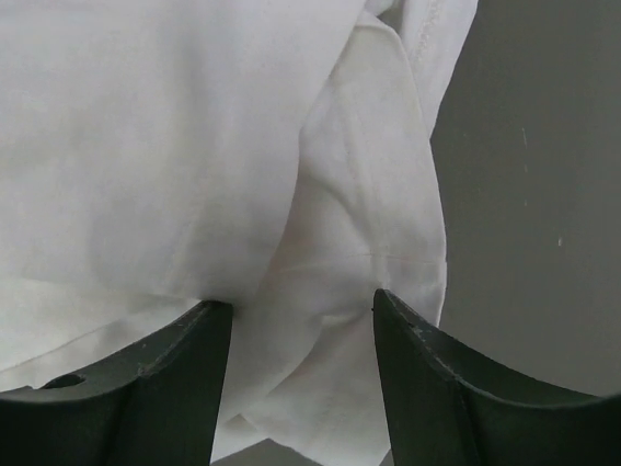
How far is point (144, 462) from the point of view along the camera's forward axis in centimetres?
6.9

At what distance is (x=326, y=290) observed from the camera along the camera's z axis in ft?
0.470

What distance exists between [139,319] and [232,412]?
0.156 feet

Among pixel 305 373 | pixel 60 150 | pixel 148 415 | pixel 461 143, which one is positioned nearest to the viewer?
pixel 148 415

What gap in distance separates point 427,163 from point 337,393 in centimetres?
8.5

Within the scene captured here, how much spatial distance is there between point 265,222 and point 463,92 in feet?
0.321

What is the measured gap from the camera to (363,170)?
0.467 ft

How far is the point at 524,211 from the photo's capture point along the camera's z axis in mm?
179

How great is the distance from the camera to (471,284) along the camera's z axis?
0.179 m

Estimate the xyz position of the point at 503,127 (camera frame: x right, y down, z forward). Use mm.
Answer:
(78, -43, 174)

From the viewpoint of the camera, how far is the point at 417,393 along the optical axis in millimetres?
91

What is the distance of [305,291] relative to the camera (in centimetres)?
14.2

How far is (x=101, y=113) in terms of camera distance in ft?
0.416

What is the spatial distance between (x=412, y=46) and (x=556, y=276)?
0.116 meters

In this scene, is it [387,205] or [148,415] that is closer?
[148,415]

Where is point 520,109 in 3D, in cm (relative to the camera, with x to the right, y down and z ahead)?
(8.6, -5.0, 17.4)

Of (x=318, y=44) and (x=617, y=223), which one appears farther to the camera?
(x=617, y=223)

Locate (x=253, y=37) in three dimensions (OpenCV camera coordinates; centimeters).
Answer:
(-1.7, -5.8, 12.9)

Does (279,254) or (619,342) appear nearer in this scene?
(279,254)

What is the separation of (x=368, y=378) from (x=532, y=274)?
8.9 centimetres

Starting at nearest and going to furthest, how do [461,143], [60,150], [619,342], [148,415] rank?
[148,415] → [60,150] → [461,143] → [619,342]

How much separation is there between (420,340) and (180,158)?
3.31 inches

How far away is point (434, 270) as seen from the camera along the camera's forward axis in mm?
149
